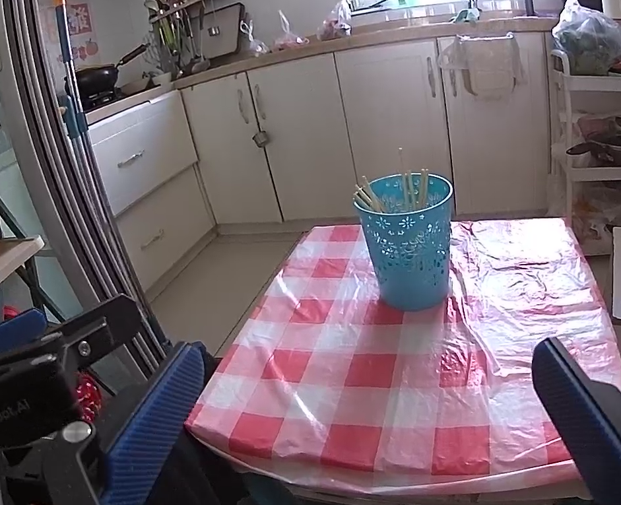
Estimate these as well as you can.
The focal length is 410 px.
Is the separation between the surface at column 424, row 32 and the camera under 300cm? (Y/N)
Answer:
Y
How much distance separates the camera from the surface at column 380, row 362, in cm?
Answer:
48.3
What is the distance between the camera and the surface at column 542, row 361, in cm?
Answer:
9.9
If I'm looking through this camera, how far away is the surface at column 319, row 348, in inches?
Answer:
20.9
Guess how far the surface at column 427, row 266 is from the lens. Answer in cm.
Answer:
50.9
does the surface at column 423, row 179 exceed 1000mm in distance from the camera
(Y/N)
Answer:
N
